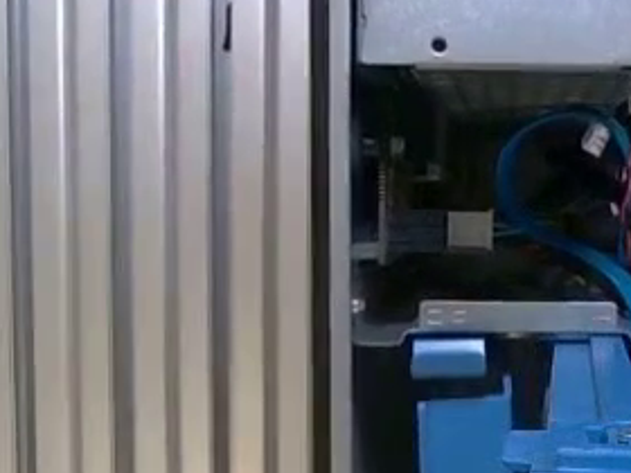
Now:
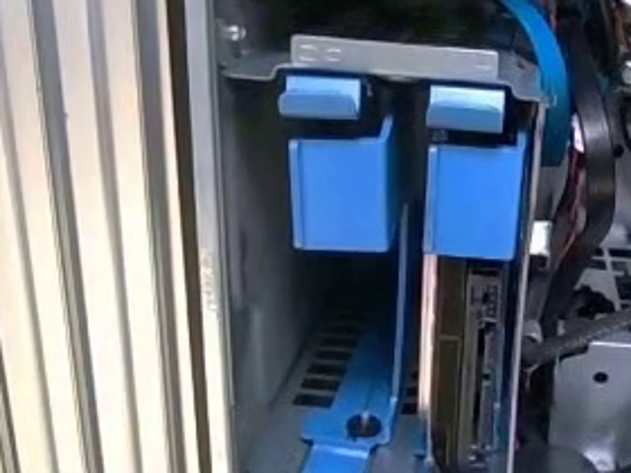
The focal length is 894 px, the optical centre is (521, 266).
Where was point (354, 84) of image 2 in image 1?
[479, 343]
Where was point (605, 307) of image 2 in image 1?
out of view
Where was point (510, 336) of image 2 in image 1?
out of view
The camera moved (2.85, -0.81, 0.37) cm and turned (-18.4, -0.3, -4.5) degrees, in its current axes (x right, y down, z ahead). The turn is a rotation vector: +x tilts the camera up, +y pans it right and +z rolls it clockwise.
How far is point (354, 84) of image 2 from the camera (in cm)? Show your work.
Match in image 1: (479, 343)
Lens distortion: small
Without the rotation = (479, 343) rotated by (18.4, 0.3, 4.5) degrees = (488, 49)
Disparity in x = 488 - 354 = 134 px
Pixels from centre = 488 - 521 = -33 px
Depth = (focal length · move right - pixels from centre · move ahead) / disparity = (894 · 2.85 - (-33) · 0.37) / 134 = (2547.9 - (-12.21)) / 134 = 2560.11 / 134 = 19.1 cm
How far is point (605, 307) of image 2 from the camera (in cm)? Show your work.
Match in image 1: out of view, so can't triangulate
Estimated depth ≈ 30.0 cm
